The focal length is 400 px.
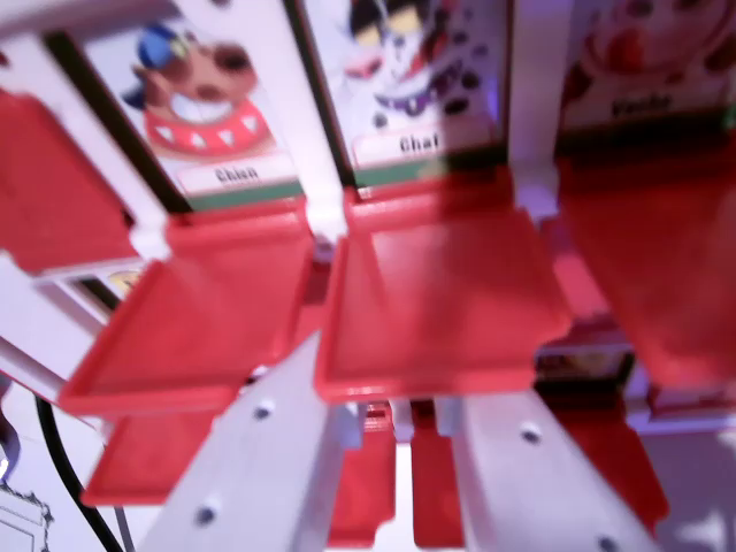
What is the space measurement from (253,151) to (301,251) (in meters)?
0.018

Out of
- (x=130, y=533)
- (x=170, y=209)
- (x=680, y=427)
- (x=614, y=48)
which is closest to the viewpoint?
(x=614, y=48)

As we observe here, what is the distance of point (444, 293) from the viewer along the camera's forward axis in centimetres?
4.9

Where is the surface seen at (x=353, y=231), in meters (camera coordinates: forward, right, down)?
(0.063, -0.003, -0.005)

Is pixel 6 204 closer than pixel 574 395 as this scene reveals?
Yes

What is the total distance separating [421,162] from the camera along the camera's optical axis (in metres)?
0.063

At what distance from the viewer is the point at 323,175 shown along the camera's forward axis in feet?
0.202

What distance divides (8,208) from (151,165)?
2.4cm

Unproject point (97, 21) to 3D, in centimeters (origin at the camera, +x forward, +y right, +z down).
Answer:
(4.9, -3.4, -3.0)

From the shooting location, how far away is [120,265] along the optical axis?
0.073 metres

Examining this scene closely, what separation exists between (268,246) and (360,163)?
0.020m

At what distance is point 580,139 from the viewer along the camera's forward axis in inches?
2.36

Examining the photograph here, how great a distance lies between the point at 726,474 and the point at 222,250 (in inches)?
6.21

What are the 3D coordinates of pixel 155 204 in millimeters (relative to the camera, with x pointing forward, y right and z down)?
(67, -36, -10)

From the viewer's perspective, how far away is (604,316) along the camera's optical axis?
0.262 ft

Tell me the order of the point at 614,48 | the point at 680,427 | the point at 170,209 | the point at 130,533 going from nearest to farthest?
the point at 614,48 < the point at 170,209 < the point at 680,427 < the point at 130,533

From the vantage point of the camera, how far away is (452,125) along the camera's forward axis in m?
0.059

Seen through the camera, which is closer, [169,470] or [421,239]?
[421,239]

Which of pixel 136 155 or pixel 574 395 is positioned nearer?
pixel 136 155

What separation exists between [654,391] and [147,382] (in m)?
0.114

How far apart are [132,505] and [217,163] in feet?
0.225

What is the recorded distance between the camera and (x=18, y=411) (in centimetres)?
16.7

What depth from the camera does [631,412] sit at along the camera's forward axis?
0.105 metres
